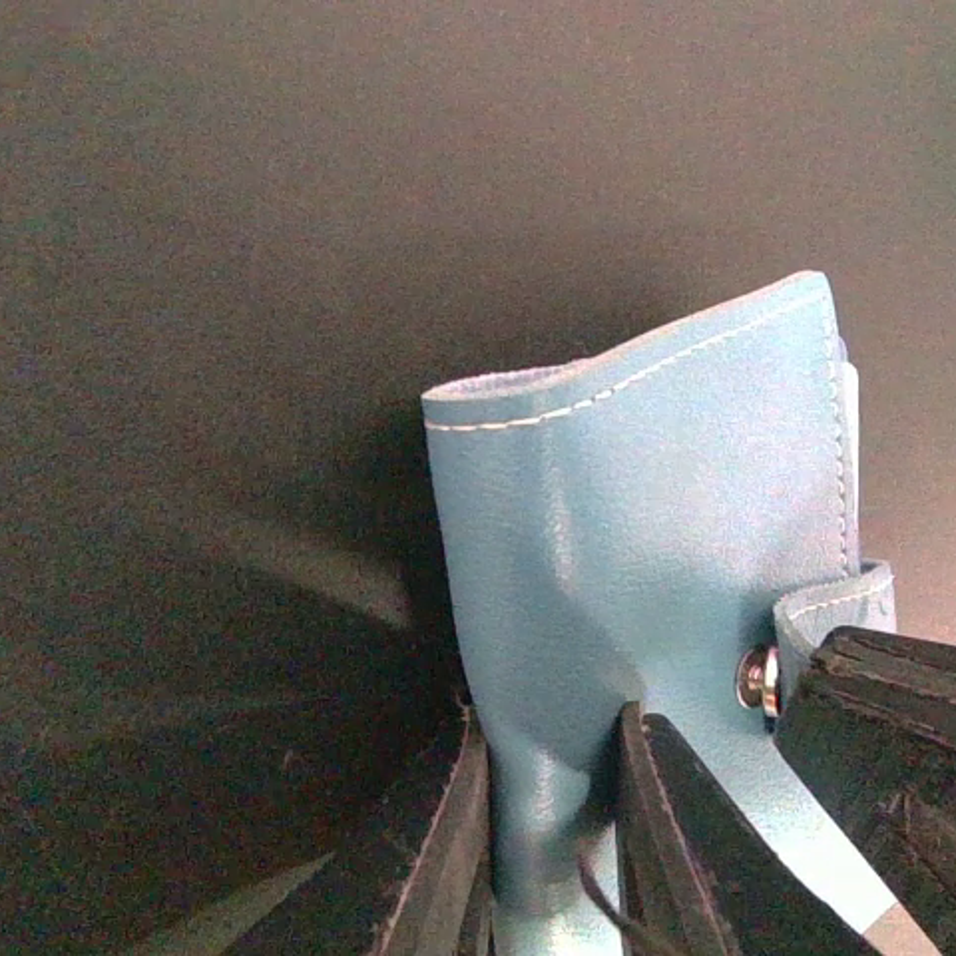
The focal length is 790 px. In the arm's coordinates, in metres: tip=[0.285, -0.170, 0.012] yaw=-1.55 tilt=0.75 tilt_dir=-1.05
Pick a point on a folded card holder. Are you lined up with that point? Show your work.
Folded card holder: pixel (648, 600)
Spot straight below the gripper: (554, 754)
Gap right in the image ≈ 0.006 m
Gap up in the image ≈ 0.020 m
Image right, in the arm's axes = (cos(yaw), sin(yaw)) = (cos(-1.55), sin(-1.55)) = (0.021, -1.000)
Image up, in the arm's axes = (-sin(yaw), cos(yaw)) = (1.000, 0.021)
Move = gap right × image right + gap up × image up = 0.006 × (0.021, -1.000) + 0.020 × (1.000, 0.021) = (0.020, -0.006) m
New position = tip + move = (0.285, -0.170) + (0.020, -0.006) = (0.305, -0.176) m
Distance to move = √(0.020² + (-0.006)²) = 0.021 m
Lined up (within 0.02 m)? 0.021 ≥ 0.02, so no
